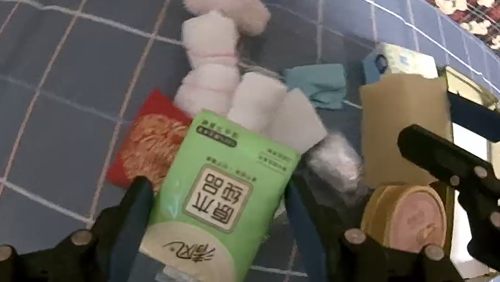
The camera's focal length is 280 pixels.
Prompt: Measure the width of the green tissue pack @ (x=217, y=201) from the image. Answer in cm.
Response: 4.6 cm

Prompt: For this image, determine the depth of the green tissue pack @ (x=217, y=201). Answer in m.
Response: Estimated at 0.106 m.

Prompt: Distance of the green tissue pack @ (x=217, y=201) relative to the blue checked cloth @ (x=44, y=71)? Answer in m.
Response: Approximately 0.228 m.

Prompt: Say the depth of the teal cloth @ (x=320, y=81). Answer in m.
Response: The depth is 0.274 m.

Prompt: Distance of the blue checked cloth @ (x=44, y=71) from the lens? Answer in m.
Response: It's roughly 0.239 m from the lens.

